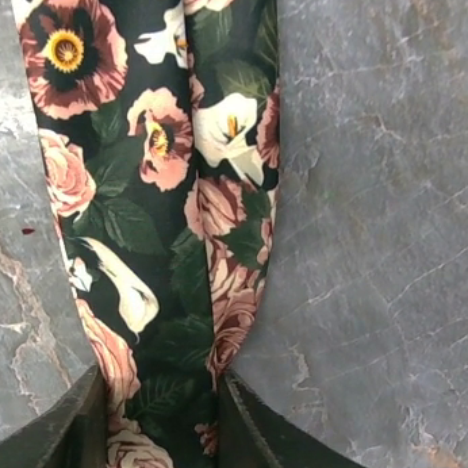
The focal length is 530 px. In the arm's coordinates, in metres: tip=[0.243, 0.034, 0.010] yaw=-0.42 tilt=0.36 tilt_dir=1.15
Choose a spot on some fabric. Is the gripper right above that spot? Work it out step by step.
Fabric: pixel (153, 79)
Going straight down, the gripper lands at: (161, 384)
Gap right in the picture: about -0.001 m
Gap up in the picture: about 0.080 m
Picture right, in the arm's axes = (cos(yaw), sin(yaw)) = (cos(-0.42), sin(-0.42)) = (0.913, -0.408)
Picture up, in the arm's axes = (-sin(yaw), cos(yaw)) = (0.408, 0.913)
Move = gap right * picture right + gap up * picture up = -0.001 * (0.913, -0.408) + 0.080 * (0.408, 0.913) = (0.032, 0.073) m
Goal = tip + move = (0.243, 0.034) + (0.032, 0.073) = (0.275, 0.107) m
Distance to move = sqrt(0.032^2 + 0.073^2) = 0.080 m
Lined up (within 0.02 m)? 0.080 >= 0.02, so no
